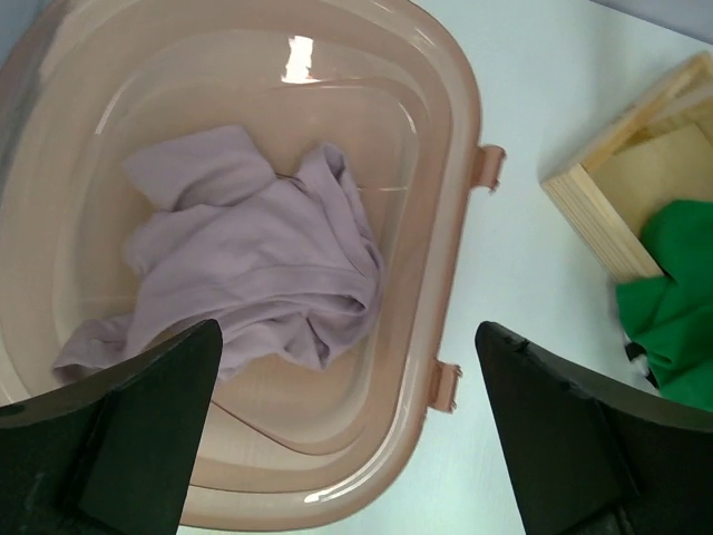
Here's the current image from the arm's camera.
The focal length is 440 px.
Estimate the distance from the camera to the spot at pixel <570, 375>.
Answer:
3.7 inches.
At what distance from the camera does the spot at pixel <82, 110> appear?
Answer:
14.9 inches.
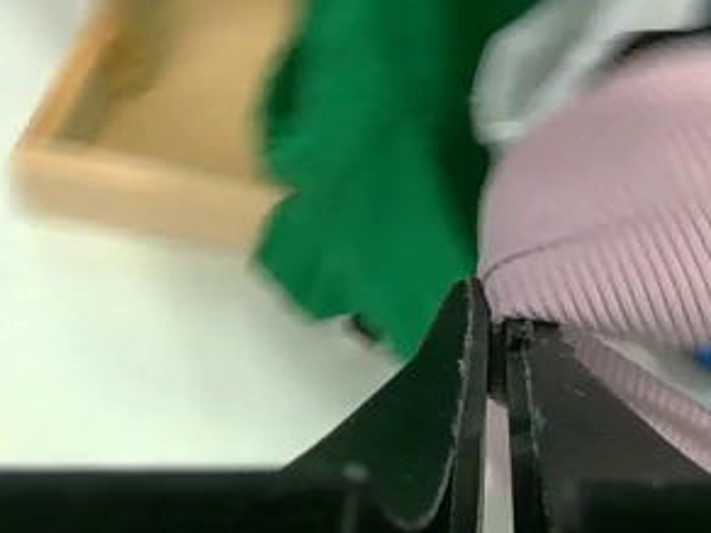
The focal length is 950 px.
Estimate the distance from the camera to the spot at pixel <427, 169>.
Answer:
14.0 inches.
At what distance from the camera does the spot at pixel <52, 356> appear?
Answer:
21.1 inches.
